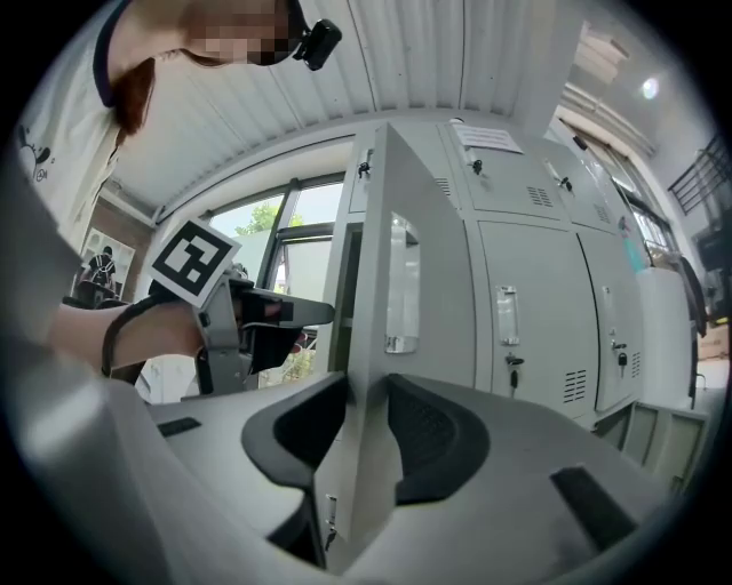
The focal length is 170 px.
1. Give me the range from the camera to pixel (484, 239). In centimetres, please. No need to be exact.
Estimated at 31 centimetres.
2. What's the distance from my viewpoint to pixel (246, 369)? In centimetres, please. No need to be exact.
It's 13 centimetres away.
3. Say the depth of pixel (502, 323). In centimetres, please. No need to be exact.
It's 26 centimetres away.
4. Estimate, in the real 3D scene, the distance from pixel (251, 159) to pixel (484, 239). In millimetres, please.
The distance is about 2188 millimetres.
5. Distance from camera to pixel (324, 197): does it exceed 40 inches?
Yes
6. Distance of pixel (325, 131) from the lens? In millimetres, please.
About 1155 millimetres from the camera.
